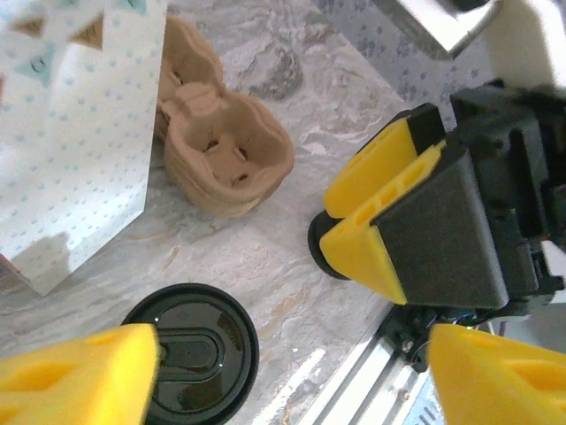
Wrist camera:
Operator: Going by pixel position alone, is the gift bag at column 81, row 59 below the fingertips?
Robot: No.
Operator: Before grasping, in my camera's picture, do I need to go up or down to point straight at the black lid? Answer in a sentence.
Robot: To point straight at the black lid, the robot's hand shifts in its camera picture down.
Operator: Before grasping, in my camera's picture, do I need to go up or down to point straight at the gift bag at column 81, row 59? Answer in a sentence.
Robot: To point straight at the gift bag, the robot's hand shifts in its camera picture up.
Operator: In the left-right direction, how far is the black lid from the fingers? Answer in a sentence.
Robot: The left/right gap between the gripper fingers and the black lid measures 0.049 meters left.
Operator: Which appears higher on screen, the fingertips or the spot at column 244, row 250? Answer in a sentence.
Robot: The spot at column 244, row 250 is higher in the photo.
